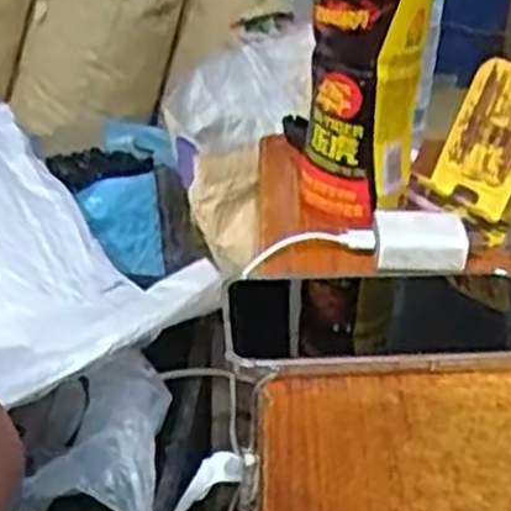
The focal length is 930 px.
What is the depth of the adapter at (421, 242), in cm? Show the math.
Endpoints: (375, 243), (469, 243)
Actual span: about 5.6 cm
Span in pixels = 469 - 375 = 94 px
Distance = focal length * actual span / span in pixels = 930 * 5.6 / 94 = 55.4 cm
